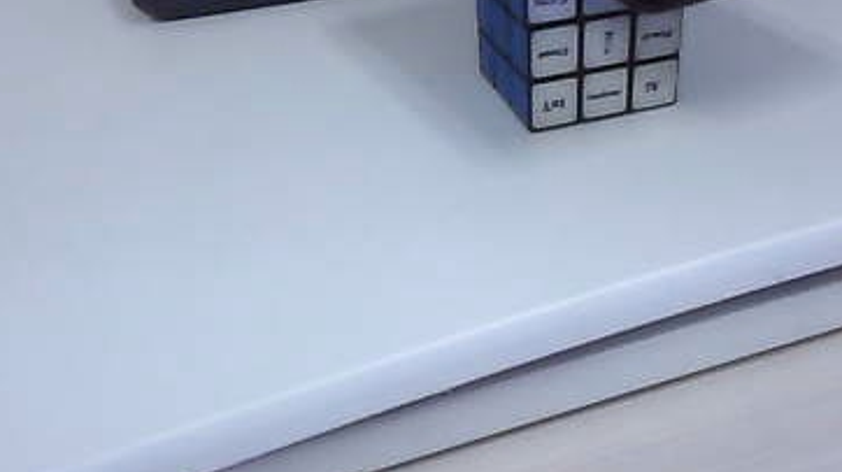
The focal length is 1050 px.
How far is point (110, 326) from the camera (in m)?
0.296
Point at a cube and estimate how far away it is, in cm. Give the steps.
Position in the image: (568, 56)
Edge pixels: (480, 31), (680, 41)
Size in the image = √((680 - 480)² + (41 - 31)²) = 200 px
Real size ≈ 7.2 cm
Depth = focal length · real size / size in the image = 1050 · 7.2 / 200 = 37.8 cm
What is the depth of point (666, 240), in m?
0.314
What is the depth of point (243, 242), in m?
0.327
